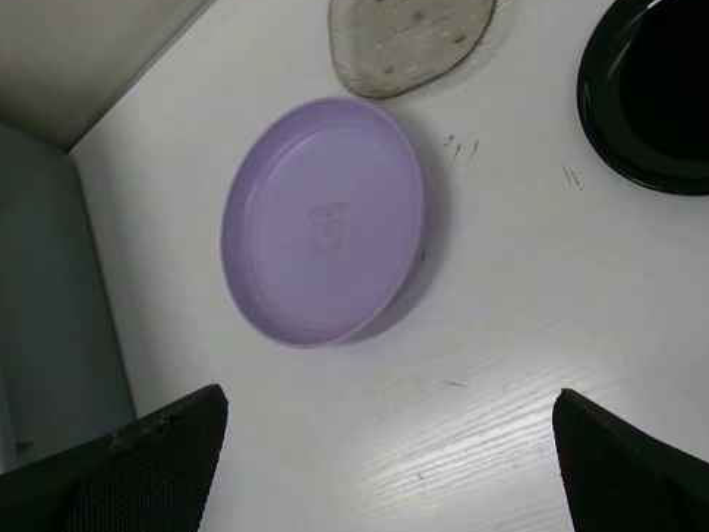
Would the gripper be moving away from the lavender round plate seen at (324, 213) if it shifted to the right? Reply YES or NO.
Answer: YES.
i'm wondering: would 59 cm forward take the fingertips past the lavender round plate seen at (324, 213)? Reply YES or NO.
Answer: YES.
